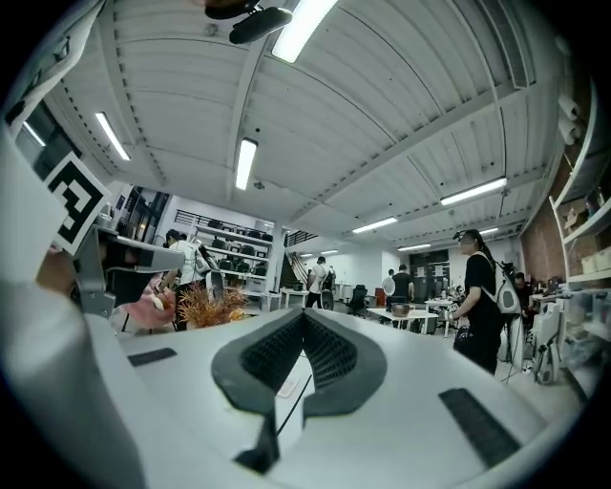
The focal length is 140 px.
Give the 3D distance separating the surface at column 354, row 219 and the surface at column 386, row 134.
approximately 250 centimeters
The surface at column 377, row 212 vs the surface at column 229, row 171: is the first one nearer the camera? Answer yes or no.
no
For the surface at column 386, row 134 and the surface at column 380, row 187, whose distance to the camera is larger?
the surface at column 380, row 187
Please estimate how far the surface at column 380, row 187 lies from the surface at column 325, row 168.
approximately 114 centimeters
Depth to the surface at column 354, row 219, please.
approximately 379 centimeters
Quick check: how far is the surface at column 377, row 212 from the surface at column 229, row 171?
approximately 335 centimeters
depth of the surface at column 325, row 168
approximately 222 centimeters
